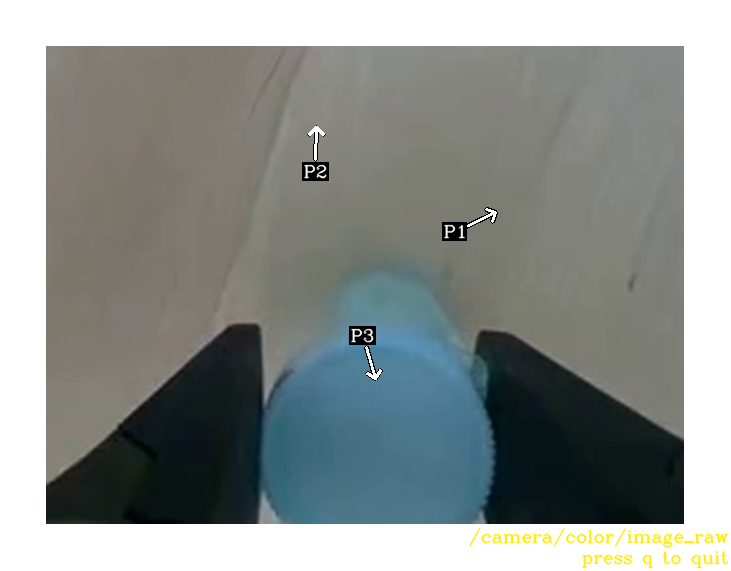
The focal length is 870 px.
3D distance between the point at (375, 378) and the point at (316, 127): 7 cm
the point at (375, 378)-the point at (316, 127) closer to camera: The point at (375, 378)
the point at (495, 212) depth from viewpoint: 16 cm
